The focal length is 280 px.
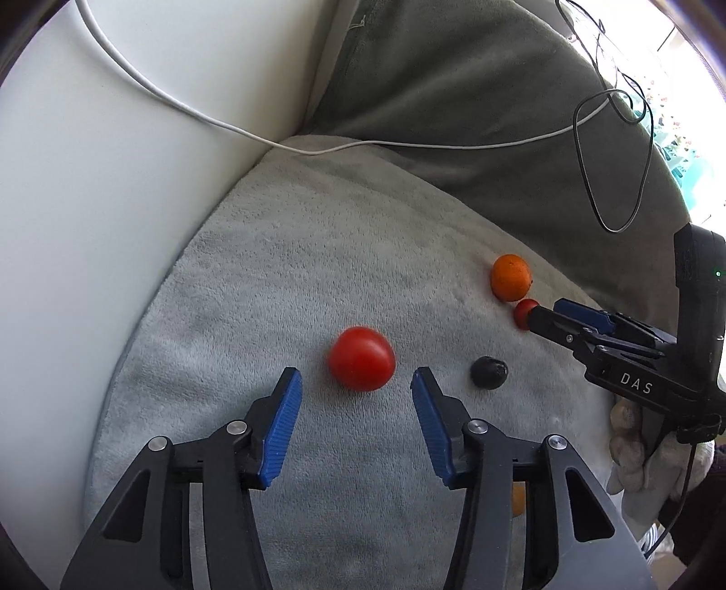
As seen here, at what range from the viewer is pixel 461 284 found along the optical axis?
19.2 cm

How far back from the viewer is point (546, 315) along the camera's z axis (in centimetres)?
15.5

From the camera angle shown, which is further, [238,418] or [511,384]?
[511,384]

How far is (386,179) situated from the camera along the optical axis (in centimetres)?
20.8

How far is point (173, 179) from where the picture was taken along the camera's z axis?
0.346 feet

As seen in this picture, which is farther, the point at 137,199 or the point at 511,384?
the point at 511,384

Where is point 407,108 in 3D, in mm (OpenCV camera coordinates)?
(43, -170, 200)

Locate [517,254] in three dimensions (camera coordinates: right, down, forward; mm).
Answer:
(152, -45, 232)

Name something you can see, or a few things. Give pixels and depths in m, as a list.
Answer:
- grey fleece blanket [281, 253]: 0.158 m

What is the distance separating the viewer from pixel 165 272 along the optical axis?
0.435ft

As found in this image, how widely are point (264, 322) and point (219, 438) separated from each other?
0.08 metres

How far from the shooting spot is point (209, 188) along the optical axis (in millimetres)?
143

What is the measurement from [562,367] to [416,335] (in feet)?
0.53

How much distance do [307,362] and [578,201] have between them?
0.30m

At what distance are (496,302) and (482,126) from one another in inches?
6.20

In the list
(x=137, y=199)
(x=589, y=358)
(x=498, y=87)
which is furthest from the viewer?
(x=498, y=87)

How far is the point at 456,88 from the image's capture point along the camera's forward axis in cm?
16.9

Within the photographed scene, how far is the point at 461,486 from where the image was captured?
6.3 centimetres
